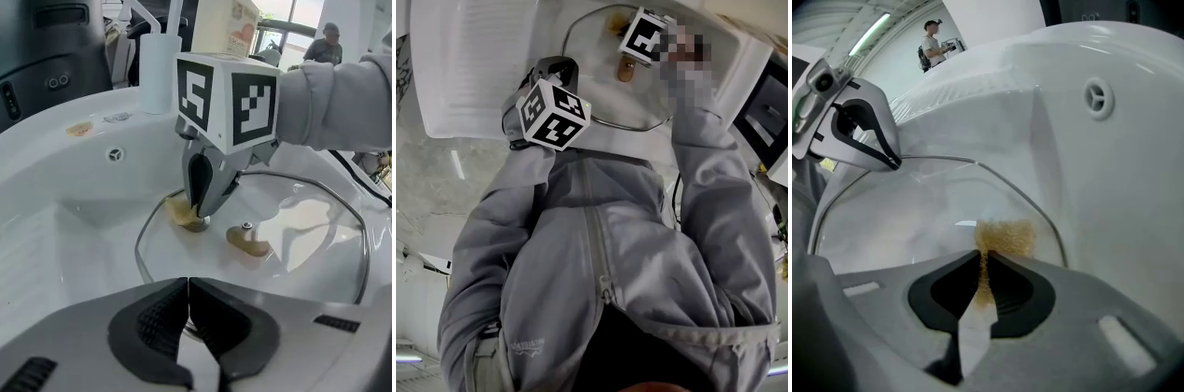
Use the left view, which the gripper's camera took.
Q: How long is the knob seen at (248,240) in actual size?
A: Roughly 5.8 centimetres.
